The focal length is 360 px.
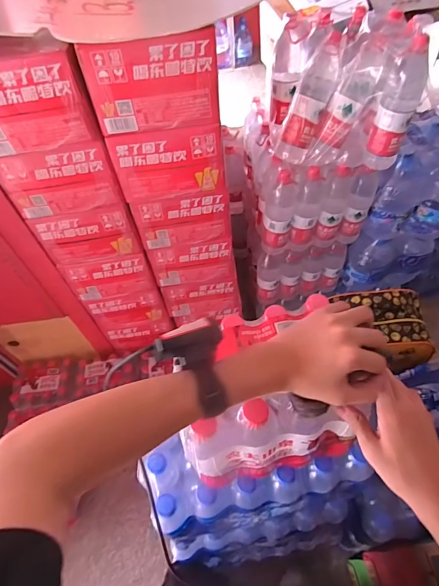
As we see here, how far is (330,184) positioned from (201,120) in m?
0.454

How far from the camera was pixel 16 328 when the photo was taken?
4.458ft

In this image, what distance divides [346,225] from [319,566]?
3.623 feet

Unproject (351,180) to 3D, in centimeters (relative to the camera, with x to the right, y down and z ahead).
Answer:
(39.8, -33.9, 106.0)

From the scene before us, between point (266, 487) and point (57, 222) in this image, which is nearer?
point (266, 487)

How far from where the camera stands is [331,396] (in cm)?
38.3

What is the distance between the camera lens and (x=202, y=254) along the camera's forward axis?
3.736 feet

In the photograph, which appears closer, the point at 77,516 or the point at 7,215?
the point at 7,215

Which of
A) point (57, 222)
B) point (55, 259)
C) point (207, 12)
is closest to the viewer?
point (207, 12)

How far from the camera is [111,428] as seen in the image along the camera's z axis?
0.325 metres

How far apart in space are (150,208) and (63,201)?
216mm

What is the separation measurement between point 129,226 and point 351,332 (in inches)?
30.65

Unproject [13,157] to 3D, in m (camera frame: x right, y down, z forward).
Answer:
(-0.464, -0.306, 0.820)

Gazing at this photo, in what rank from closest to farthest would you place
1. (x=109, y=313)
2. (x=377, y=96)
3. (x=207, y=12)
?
(x=207, y=12), (x=377, y=96), (x=109, y=313)

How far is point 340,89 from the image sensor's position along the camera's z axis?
0.878m

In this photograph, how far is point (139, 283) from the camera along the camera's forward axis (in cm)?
121.2

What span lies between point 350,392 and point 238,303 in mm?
1038

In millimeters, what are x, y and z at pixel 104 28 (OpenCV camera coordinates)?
(-227, -523, 696)

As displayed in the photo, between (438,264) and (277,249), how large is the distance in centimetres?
97.0

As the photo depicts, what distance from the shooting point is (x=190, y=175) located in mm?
899

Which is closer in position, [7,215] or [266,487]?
[266,487]

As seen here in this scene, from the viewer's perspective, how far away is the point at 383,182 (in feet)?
3.493

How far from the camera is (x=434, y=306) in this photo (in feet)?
6.223
